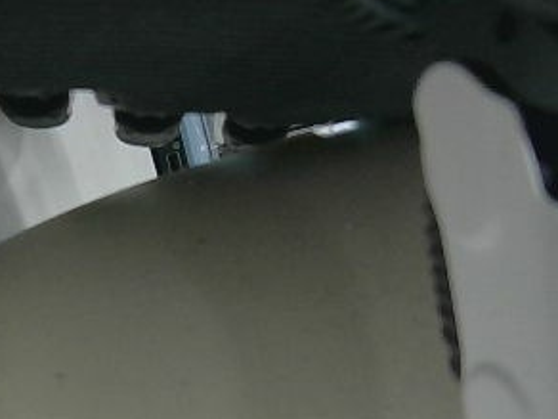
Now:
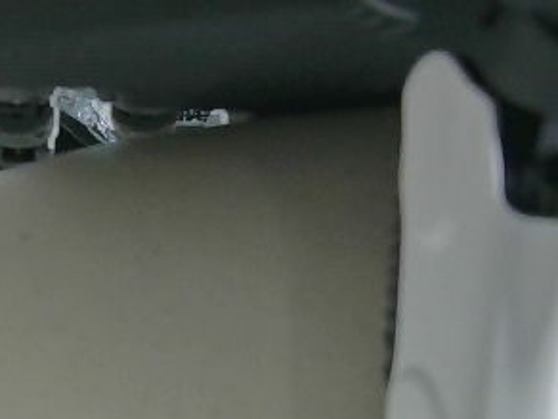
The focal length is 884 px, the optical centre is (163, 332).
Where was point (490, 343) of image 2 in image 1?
moved
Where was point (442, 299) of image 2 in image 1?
moved
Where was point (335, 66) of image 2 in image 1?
on the gripper
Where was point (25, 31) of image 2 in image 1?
on the gripper
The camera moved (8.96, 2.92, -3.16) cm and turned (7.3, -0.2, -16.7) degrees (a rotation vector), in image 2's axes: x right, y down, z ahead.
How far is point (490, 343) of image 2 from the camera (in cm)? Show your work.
Match in image 1: it moved, so can't triangulate
Estimated depth ~ 7.8 cm
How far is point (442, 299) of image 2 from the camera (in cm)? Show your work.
Match in image 1: it moved, so can't triangulate
Estimated depth ~ 8.1 cm
